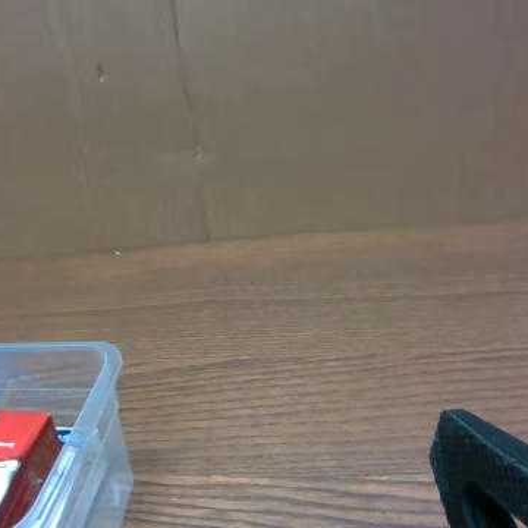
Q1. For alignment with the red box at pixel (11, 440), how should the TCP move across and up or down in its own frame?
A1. Go 0.100 m to the left and 0.118 m down.

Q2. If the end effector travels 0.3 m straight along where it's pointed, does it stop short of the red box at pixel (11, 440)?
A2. no

